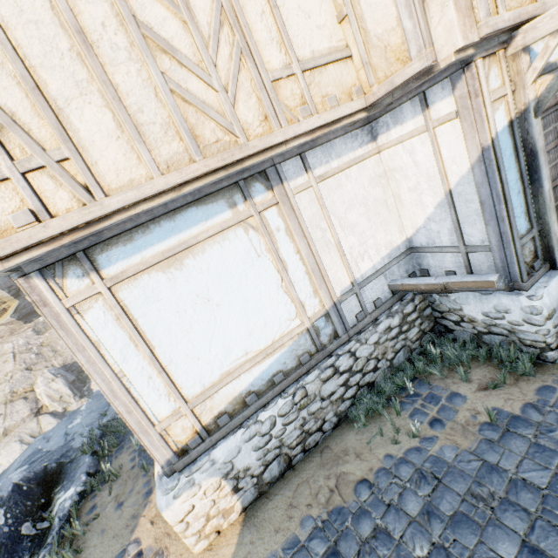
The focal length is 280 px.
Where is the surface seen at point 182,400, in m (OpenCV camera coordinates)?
(-1.20, 1.51, 3.47)

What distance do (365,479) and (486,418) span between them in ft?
5.51

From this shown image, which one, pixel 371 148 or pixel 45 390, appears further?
pixel 45 390

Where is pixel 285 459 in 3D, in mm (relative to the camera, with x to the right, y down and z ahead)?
(93, 2565, 3975)

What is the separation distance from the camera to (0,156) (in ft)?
7.10

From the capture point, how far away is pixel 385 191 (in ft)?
15.2

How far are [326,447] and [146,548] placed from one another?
112 inches

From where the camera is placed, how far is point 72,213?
93.4 inches

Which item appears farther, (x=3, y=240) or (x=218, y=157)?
(x=218, y=157)

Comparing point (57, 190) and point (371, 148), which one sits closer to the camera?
point (57, 190)

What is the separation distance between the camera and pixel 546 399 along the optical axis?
3.38 meters

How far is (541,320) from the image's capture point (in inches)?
140

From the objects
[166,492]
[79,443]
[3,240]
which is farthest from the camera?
[79,443]

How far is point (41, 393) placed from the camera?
23.6m

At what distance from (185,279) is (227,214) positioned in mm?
976

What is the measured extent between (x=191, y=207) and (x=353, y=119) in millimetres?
2368

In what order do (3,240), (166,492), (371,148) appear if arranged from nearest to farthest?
(3,240) → (166,492) → (371,148)

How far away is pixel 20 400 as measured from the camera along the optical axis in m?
23.6

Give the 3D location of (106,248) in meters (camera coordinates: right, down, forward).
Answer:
(-1.88, -0.34, 3.04)

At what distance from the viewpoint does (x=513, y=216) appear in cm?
346

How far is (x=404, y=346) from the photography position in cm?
482

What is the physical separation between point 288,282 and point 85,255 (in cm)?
241

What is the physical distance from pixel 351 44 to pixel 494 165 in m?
2.24
